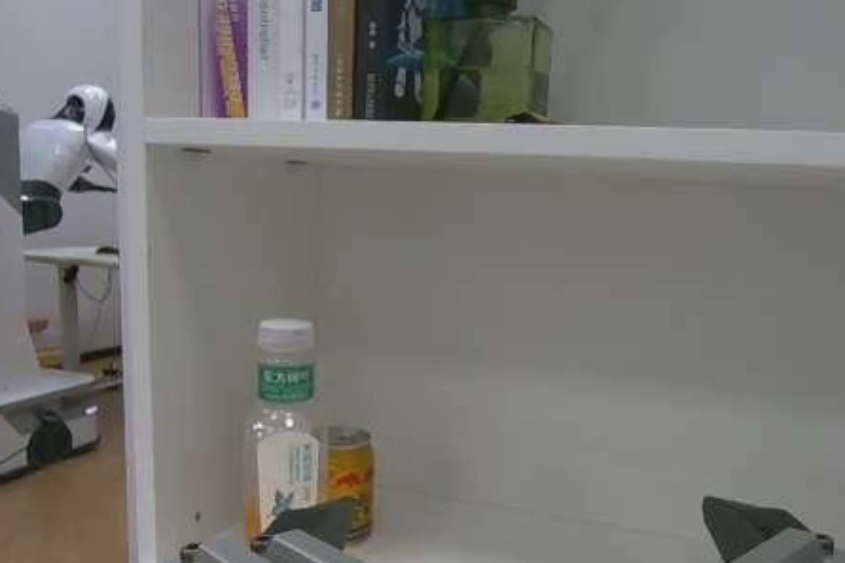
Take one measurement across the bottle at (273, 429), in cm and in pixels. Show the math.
Real span ≈ 5.0 cm
Opposite edges: (247, 429), (317, 429)
Apparent span = 317 - 247 = 70 px
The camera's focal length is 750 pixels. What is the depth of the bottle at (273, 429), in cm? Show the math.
Depth = focal length × real span / apparent span = 750 × 5.0 / 70 = 53.6 cm
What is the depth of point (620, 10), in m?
0.639
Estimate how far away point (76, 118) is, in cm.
288.0
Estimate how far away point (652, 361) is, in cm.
67.7
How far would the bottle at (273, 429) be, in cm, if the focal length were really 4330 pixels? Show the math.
Depth = focal length × real span / apparent span = 4330 × 5.0 / 70 = 309.3 cm
